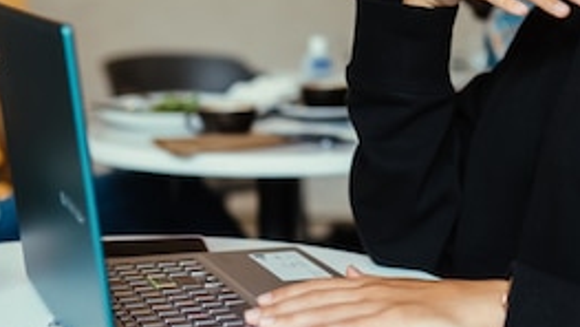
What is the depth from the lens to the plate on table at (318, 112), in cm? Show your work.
Opposite edges: (278, 110), (348, 115)
Physical size parallel to the image plane ~ 12.8 cm
Size in pixels = sqrt((348 - 278)**2 + (115 - 110)**2) = 70 px
Focal length ~ 1370 px
Distance from the camera = focal length * physical size / size in pixels = 1370 * 12.8 / 70 = 250.5 cm
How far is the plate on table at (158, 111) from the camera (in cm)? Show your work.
Opposite edges: (94, 113), (198, 113)
Physical size parallel to the image plane ~ 18.9 cm
Size in pixels = 198 - 94 = 104 px
Distance from the camera = focal length * physical size / size in pixels = 1370 * 18.9 / 104 = 249.0 cm
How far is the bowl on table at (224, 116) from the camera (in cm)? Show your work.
Opposite edges: (197, 114), (257, 117)
Physical size parallel to the image plane ~ 10.4 cm
Size in pixels = sqrt((257 - 197)**2 + (117 - 114)**2) = 60 px
Distance from the camera = focal length * physical size / size in pixels = 1370 * 10.4 / 60 = 237.5 cm
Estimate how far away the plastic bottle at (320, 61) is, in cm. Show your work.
Opposite edges: (318, 34), (318, 81)
Physical size parallel to the image plane ~ 11.0 cm
Size in pixels = 81 - 34 = 47 px
Distance from the camera = focal length * physical size / size in pixels = 1370 * 11.0 / 47 = 320.6 cm
